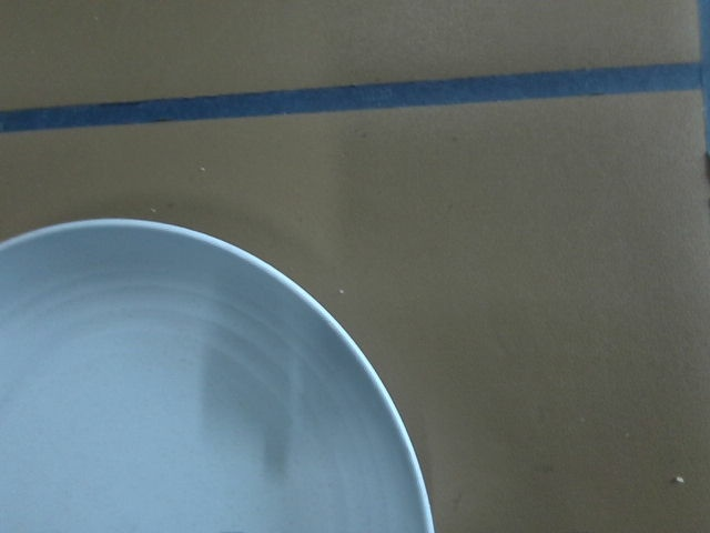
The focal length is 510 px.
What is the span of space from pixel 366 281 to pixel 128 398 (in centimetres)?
10.1

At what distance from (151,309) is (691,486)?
0.200 m

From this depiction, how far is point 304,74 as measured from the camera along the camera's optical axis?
20.3 cm

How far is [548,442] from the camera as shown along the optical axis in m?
0.178

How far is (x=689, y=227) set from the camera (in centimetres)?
17.8

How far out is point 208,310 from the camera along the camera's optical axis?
19.0 centimetres

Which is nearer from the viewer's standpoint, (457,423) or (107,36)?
(457,423)

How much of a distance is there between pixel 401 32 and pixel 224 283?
11.8cm

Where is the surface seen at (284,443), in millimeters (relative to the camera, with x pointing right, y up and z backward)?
(-26, -64, -184)

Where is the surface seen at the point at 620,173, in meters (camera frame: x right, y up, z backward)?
(0.094, 0.032, -0.183)

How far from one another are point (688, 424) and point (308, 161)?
16.3cm

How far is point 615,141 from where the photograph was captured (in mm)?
184

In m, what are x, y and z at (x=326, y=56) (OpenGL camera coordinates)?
(-0.012, 0.082, -0.203)

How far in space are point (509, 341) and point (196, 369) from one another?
0.115 meters

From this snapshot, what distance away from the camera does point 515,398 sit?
18.1 centimetres

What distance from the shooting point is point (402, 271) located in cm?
19.1

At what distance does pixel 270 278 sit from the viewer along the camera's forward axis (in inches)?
7.04

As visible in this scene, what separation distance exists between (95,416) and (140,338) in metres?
0.035

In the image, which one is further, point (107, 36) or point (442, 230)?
point (107, 36)

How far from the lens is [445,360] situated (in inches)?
7.31
